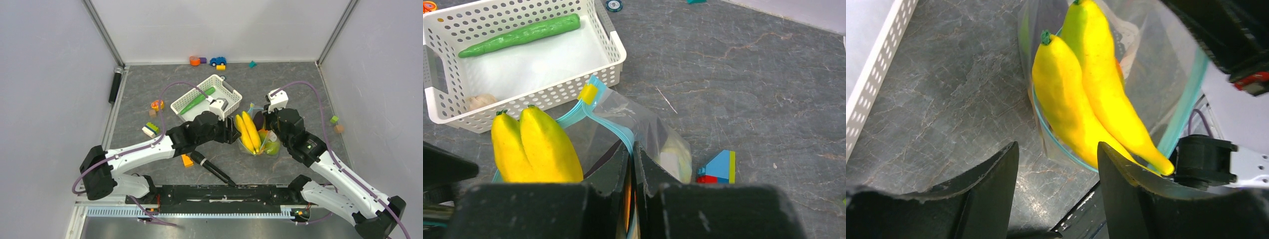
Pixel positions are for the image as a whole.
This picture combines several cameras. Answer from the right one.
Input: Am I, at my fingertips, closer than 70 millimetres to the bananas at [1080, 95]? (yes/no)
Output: Yes.
